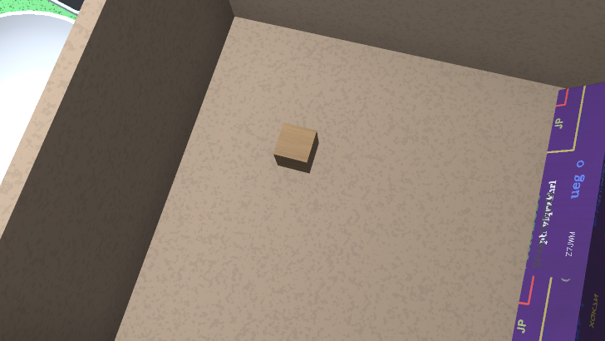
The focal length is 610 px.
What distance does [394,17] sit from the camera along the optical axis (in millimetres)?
424

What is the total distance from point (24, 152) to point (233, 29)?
24.1cm

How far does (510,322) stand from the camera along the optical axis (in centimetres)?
39.7

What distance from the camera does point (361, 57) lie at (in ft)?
1.535

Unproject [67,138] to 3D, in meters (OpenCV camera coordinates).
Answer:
(-0.115, -0.016, 0.301)

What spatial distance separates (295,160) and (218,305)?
11.3cm

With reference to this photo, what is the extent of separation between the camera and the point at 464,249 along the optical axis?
0.415 meters

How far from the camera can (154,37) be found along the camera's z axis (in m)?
0.363

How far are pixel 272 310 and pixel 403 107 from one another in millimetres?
175

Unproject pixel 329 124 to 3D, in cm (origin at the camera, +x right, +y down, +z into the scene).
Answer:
(2.0, -3.4, 45.3)

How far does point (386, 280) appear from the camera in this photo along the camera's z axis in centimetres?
41.3

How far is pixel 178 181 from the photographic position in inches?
17.68

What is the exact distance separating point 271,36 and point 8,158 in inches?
8.74

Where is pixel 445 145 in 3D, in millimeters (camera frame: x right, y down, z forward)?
(104, -18, 440)

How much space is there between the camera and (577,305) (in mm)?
320

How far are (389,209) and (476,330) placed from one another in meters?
0.099

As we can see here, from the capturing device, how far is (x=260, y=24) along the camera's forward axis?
48.5cm

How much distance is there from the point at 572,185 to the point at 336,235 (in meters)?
0.157
